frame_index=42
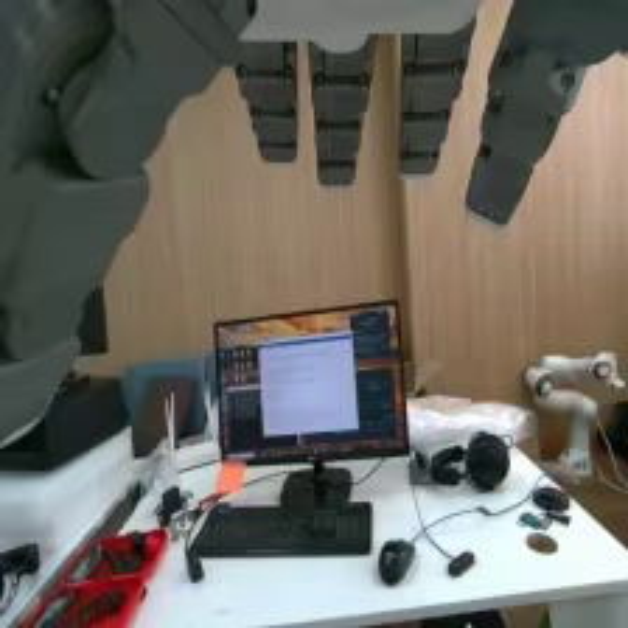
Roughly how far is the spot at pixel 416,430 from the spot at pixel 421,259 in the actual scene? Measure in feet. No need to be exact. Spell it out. five feet
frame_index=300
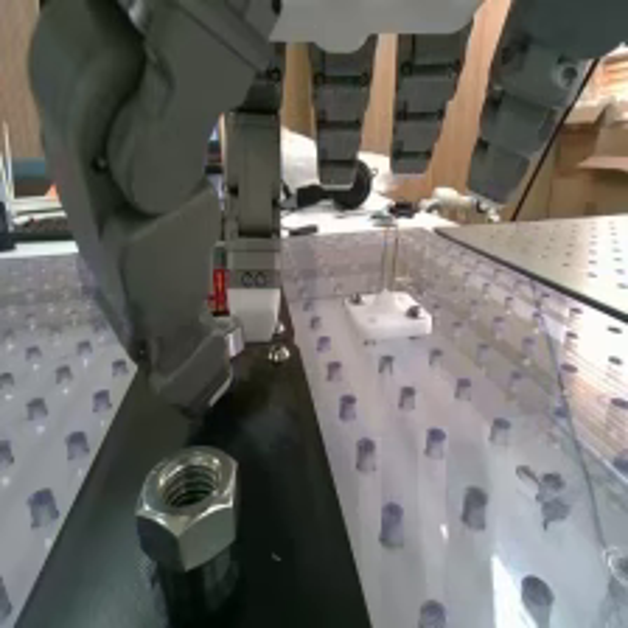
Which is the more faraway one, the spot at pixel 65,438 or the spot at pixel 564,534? the spot at pixel 65,438
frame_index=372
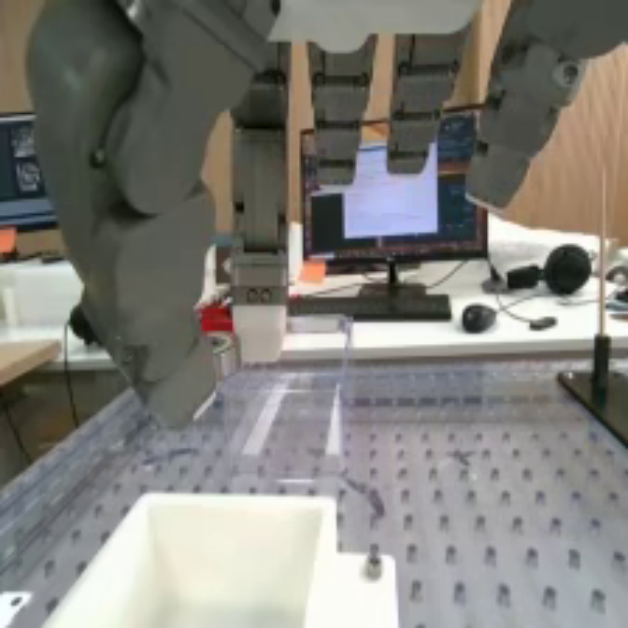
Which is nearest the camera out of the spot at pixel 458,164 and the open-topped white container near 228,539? the open-topped white container near 228,539
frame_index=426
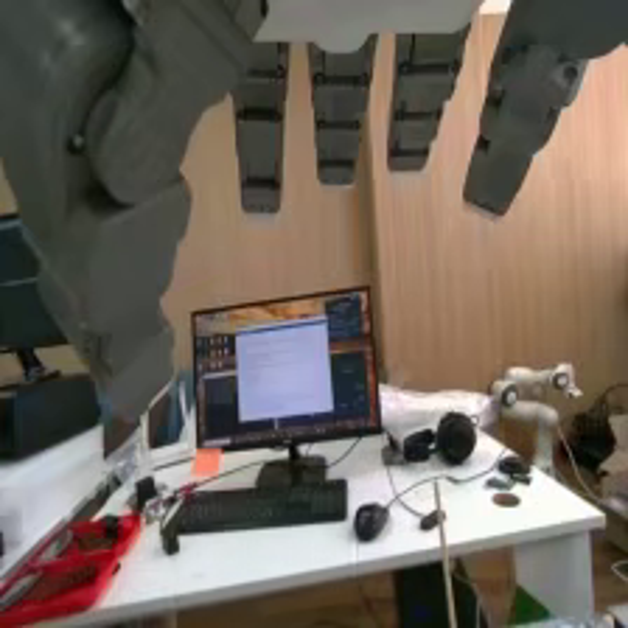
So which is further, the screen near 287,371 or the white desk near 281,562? the screen
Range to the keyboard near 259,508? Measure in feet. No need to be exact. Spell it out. three feet
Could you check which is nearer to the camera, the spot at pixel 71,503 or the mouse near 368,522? the mouse near 368,522
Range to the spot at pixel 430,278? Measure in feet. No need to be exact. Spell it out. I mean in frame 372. four feet
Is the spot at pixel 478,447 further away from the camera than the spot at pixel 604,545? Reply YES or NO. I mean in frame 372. YES
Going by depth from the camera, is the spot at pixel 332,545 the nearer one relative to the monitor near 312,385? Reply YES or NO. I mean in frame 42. YES
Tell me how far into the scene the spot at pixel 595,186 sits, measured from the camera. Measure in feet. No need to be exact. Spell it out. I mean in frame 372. eight feet
